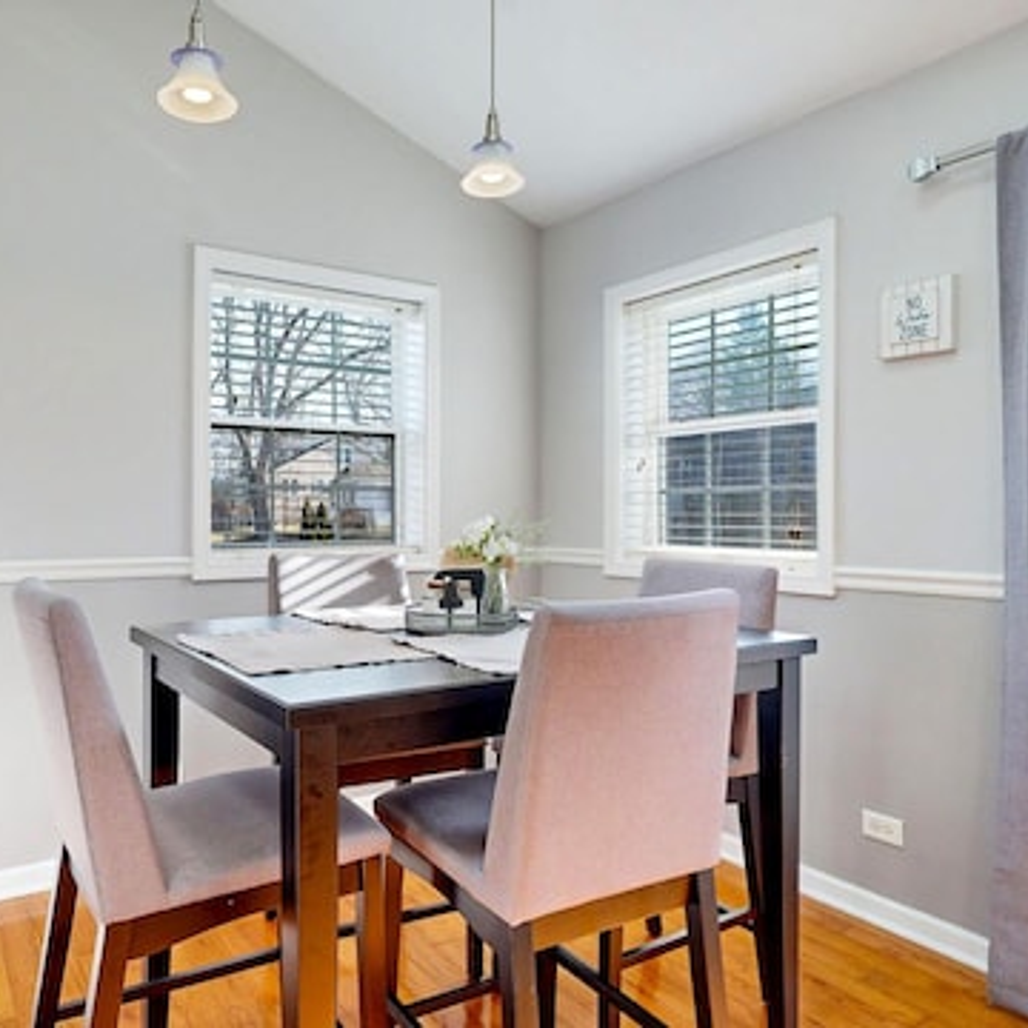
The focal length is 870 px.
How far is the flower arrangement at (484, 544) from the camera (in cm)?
210.7
